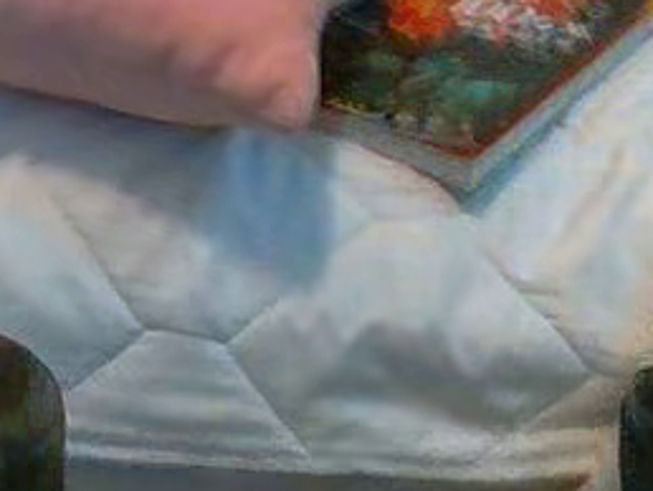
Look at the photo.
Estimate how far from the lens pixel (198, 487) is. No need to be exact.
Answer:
43cm.
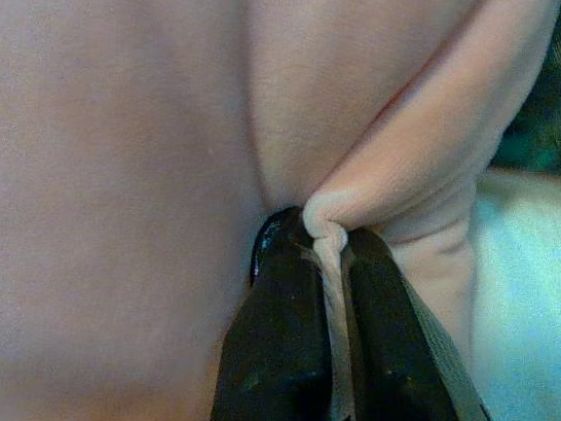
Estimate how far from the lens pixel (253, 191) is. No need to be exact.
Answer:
9cm.
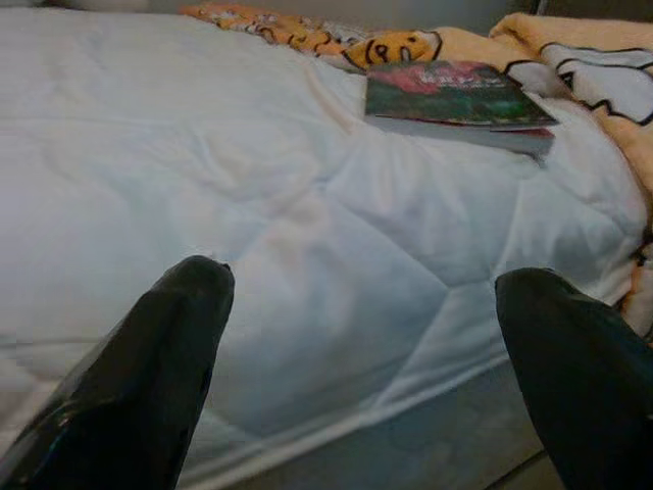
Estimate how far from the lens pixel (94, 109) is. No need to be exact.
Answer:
37cm.
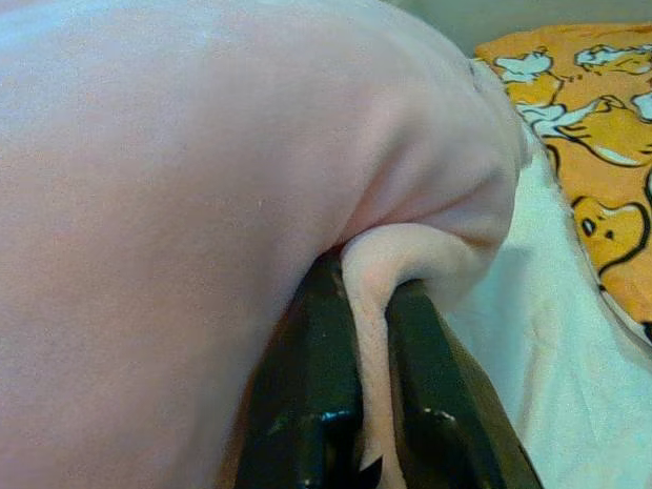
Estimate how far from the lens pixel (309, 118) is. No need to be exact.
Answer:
8cm.
